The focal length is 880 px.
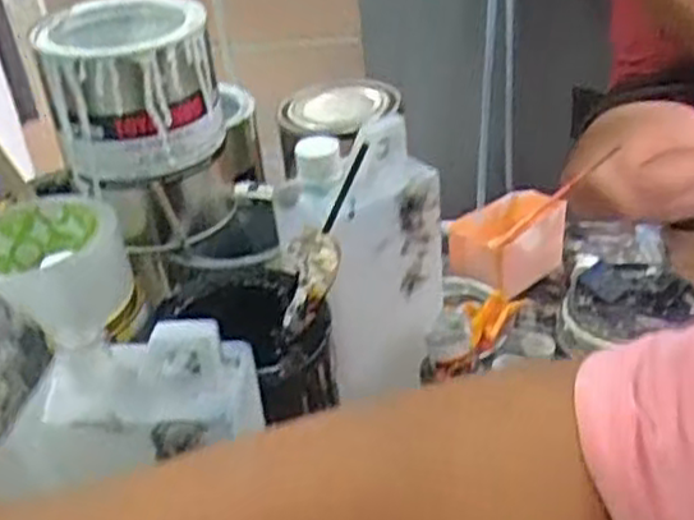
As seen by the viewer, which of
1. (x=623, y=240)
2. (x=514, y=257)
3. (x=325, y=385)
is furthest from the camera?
(x=623, y=240)

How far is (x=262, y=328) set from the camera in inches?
21.45

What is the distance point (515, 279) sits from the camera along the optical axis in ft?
2.571

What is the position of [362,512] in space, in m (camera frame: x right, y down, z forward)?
(0.005, 0.074, 0.256)

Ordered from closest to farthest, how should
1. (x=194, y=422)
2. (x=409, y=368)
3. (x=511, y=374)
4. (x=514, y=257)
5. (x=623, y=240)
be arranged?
(x=511, y=374)
(x=194, y=422)
(x=409, y=368)
(x=514, y=257)
(x=623, y=240)

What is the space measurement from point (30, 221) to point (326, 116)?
0.272 meters

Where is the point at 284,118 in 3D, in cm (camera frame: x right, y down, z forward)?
(-5.3, -12.1, 75.5)

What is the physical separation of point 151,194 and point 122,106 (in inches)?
2.49

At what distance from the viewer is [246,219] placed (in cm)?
67.5

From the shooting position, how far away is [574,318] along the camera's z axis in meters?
0.686

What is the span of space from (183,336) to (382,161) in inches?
7.97

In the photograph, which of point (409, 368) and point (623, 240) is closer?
point (409, 368)

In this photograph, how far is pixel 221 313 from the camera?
0.540 meters

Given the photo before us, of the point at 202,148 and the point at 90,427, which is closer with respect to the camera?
the point at 90,427

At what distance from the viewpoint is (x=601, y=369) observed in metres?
0.315

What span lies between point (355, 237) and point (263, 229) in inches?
6.39

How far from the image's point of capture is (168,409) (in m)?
0.415

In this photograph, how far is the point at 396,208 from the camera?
1.750ft

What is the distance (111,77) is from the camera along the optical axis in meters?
0.525

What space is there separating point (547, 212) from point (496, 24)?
1090 millimetres

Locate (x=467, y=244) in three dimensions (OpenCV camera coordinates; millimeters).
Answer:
(102, -13, 743)

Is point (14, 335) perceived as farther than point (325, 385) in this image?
No

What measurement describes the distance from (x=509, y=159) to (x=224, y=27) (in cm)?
80.3
